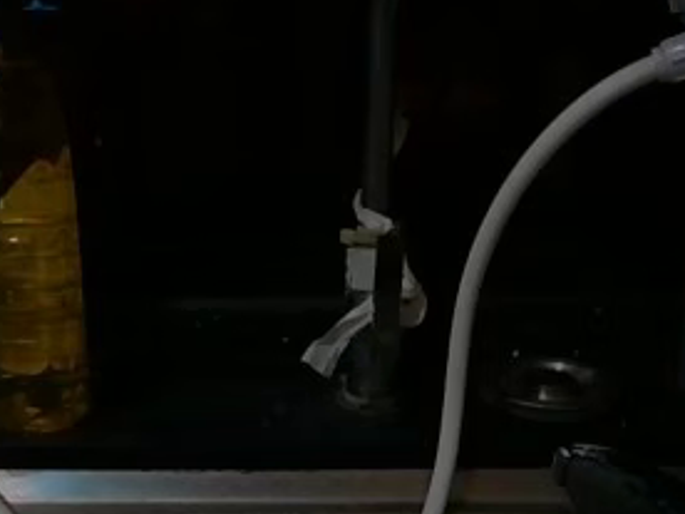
(1) How far into the scene is the tap at pixel (x=383, y=55), counting from the camera?
(A) 0.98 m
(B) 0.52 m
Solution: B
(2) How much distance lies between pixel (x=385, y=207) and the tap at pixel (x=383, y=55), point to point?
(A) 0.05 m
(B) 0.08 m
(C) 0.03 m
Solution: B
(3) distance from camera to pixel (x=621, y=93)?
(A) 0.92 m
(B) 0.45 m
Solution: B
